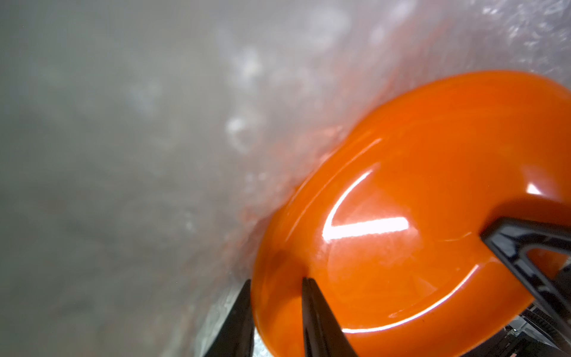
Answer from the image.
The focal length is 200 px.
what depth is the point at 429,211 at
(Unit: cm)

approx. 9.8 cm

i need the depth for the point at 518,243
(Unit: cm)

approx. 10.4 cm

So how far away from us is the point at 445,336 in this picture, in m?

approx. 0.130 m

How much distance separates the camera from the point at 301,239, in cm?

approx. 8.1 cm

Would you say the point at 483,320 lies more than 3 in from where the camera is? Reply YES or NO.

YES

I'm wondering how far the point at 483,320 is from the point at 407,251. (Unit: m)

approx. 0.083 m

